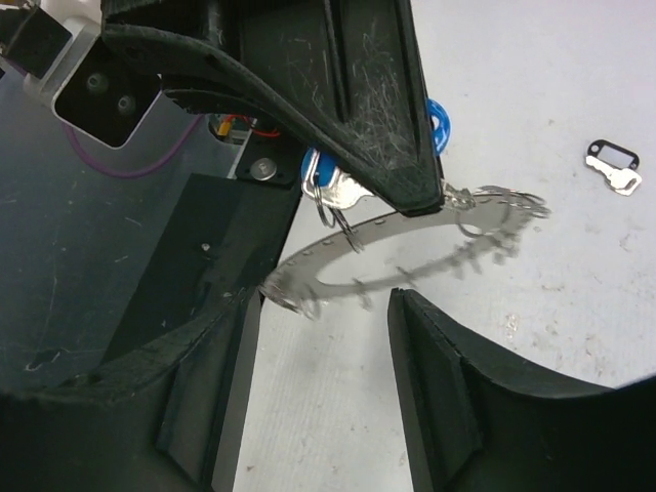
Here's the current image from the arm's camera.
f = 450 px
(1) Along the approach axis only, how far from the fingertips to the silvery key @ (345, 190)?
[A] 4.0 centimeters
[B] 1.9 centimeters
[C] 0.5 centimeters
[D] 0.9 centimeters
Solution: B
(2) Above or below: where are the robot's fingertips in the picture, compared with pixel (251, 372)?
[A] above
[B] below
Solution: A
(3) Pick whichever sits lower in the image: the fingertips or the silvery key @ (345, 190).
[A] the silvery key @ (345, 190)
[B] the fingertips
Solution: B
